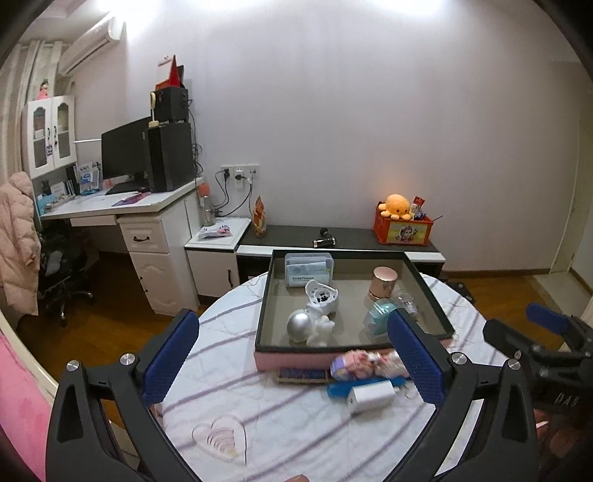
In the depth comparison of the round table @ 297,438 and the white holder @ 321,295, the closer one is the round table.
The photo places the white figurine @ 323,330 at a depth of 28.6 cm.
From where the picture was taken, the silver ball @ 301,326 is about 30.1 cm away.
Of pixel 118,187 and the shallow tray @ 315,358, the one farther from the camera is pixel 118,187.
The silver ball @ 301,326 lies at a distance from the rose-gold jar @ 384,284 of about 17.0 cm.
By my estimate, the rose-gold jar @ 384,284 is 37.3 cm from the camera.
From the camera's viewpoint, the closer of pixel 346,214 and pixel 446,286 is pixel 446,286.
